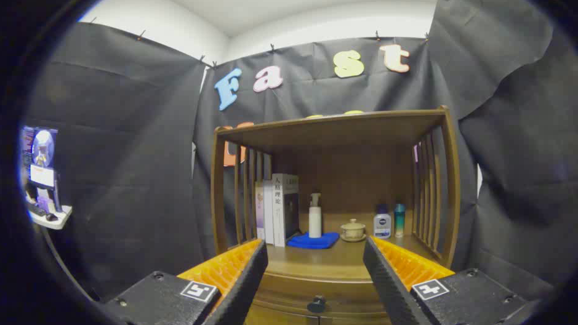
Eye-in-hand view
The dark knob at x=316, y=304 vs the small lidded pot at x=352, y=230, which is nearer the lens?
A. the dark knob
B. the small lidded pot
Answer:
A
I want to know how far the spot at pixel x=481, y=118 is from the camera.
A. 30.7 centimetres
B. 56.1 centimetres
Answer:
B
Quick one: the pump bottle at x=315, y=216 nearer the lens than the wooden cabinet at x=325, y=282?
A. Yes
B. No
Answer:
B
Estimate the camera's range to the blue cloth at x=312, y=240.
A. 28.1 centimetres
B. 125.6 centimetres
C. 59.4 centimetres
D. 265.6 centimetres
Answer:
C
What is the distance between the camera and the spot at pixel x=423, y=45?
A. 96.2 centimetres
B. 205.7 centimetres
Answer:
A
